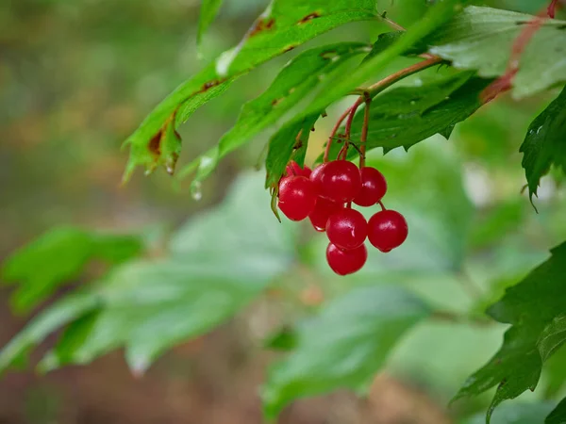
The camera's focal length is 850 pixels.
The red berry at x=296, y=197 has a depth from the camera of 7.3 in.
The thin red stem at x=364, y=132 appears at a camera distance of 7.2 in.
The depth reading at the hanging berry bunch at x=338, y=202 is 7.5 in.
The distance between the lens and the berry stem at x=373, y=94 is 6.9 in.
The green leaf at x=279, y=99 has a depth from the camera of 6.6 in.
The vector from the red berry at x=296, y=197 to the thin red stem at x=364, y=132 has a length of 0.8 in.
